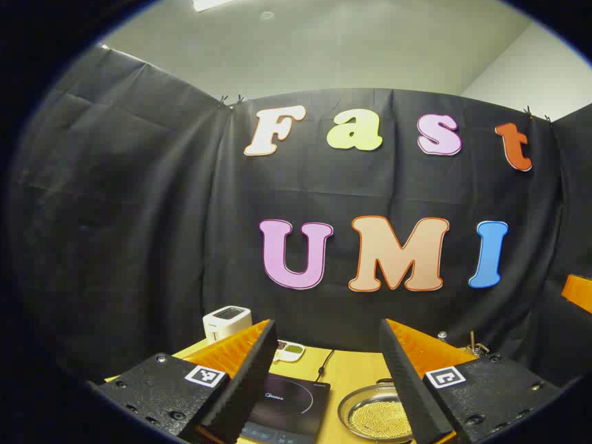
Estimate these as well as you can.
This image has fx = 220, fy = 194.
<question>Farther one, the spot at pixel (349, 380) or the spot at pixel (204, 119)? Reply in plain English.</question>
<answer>Of the spot at pixel (349, 380) and the spot at pixel (204, 119), the more remote from the camera is the spot at pixel (204, 119).</answer>
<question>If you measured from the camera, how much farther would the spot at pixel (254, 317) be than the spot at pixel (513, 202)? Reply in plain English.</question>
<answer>The distance from the camera to the spot at pixel (254, 317) minus the distance to the spot at pixel (513, 202) comes out to 0.334 m.</answer>
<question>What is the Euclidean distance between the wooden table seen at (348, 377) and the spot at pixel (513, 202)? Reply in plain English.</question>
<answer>Measured in 3D, the distance from the wooden table seen at (348, 377) to the spot at pixel (513, 202) is 0.940 m.</answer>
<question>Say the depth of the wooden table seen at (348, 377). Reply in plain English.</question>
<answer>The distance from the camera to the wooden table seen at (348, 377) comes out to 0.536 m.</answer>
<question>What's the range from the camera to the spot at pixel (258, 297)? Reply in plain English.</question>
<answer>The image puts the spot at pixel (258, 297) at a depth of 0.842 m.</answer>
